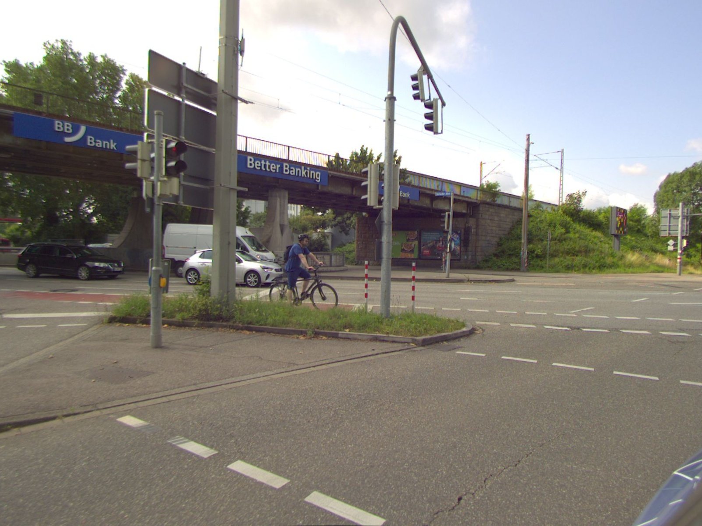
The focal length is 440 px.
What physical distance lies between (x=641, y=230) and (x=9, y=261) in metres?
82.6

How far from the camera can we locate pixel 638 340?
7860 mm

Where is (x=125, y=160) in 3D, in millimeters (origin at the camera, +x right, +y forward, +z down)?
(-3277, 6223, -1438)

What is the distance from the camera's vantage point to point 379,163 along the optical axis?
833 cm

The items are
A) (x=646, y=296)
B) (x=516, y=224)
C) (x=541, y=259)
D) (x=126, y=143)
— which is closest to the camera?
(x=126, y=143)

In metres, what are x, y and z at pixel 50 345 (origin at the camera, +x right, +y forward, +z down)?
(-4.75, 6.77, 1.25)

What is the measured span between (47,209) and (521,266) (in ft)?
188

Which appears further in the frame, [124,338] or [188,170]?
[188,170]

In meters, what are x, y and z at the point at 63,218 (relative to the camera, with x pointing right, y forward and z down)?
(-32.70, 48.60, -4.93)

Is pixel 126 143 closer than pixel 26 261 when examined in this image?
Yes

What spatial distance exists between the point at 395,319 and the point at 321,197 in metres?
26.2

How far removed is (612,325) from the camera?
9.43 metres

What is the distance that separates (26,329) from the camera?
26.3ft

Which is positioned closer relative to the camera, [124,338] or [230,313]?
[124,338]

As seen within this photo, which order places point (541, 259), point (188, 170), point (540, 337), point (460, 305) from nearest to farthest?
point (540, 337), point (188, 170), point (460, 305), point (541, 259)

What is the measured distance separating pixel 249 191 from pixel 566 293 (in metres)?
20.6

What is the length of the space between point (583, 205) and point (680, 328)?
5057 centimetres

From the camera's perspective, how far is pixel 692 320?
10159mm

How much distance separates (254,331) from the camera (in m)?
7.71

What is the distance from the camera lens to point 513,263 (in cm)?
4055

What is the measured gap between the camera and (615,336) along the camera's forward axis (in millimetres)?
8148

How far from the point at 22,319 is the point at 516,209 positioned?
44.7m

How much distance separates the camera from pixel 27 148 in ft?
58.3
